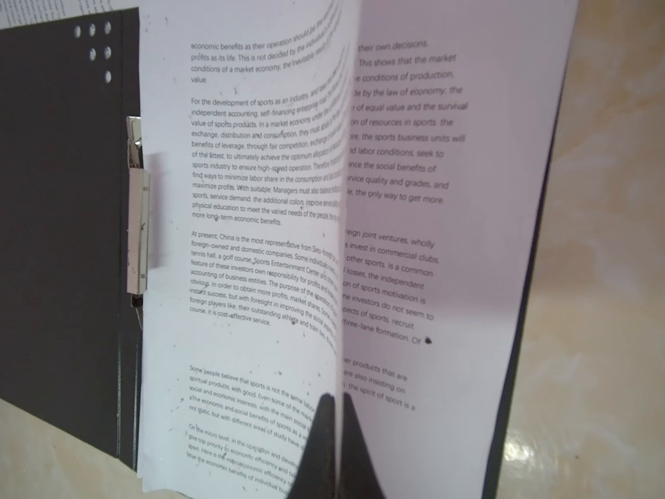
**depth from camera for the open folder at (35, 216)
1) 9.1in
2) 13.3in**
1) 9.1in

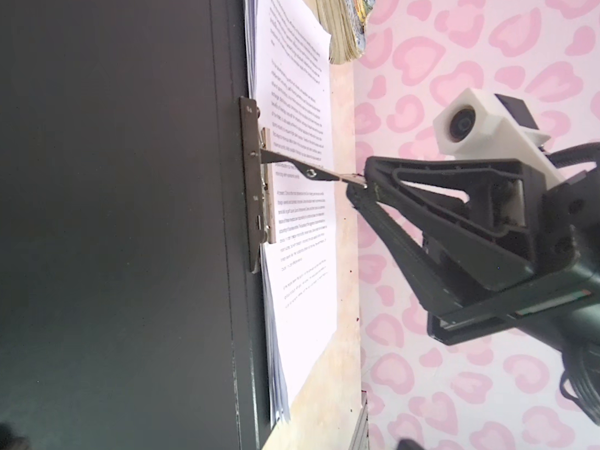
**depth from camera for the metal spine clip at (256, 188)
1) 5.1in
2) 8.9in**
2) 8.9in

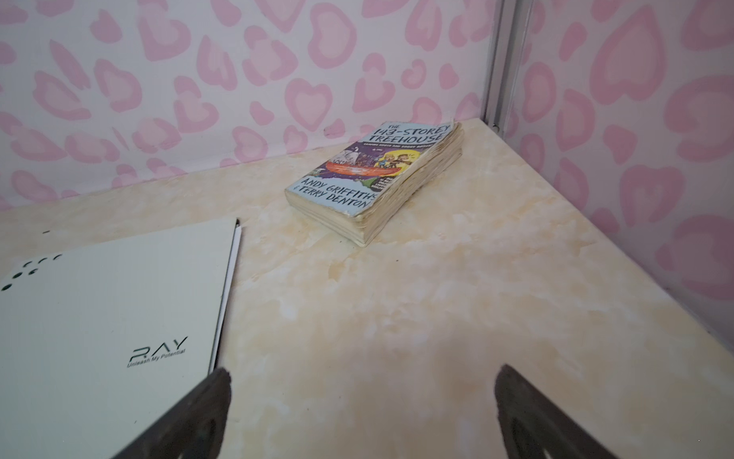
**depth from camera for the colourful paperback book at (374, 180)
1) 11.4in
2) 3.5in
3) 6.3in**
1) 11.4in

